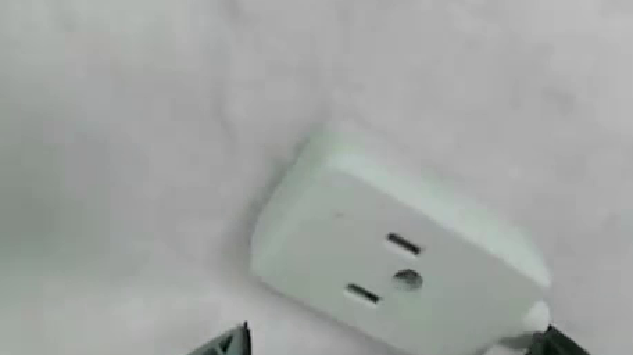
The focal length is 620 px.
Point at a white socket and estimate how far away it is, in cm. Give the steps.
Position in the image: (399, 265)
Edge pixels: (364, 333), (449, 190)
Apparent size = √((449 − 364)² + (333 − 190)²) = 166 px
Actual size ≈ 3.5 cm
Depth = focal length × actual size ÷ apparent size = 620 × 3.5 ÷ 166 = 13.1 cm
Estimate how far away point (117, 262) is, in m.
0.13
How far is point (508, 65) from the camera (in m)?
0.11
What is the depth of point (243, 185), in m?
0.12
